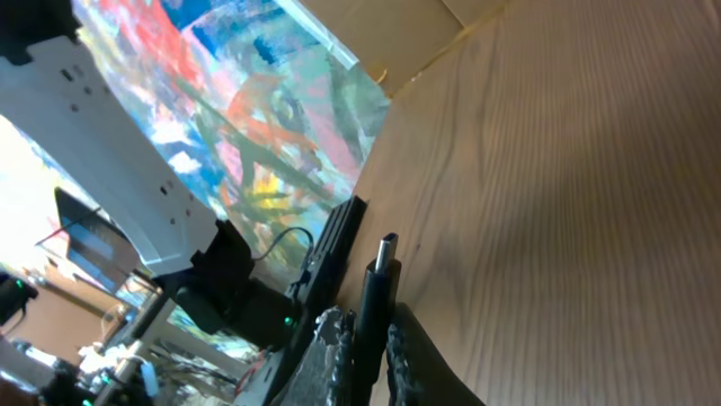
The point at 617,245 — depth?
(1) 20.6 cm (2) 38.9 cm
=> 1
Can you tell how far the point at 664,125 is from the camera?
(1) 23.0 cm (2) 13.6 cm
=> 1
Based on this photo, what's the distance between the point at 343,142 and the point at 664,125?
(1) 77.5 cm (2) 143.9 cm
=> 1
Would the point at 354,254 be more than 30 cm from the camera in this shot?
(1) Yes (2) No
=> 1
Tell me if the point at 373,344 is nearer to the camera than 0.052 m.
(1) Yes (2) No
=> 2
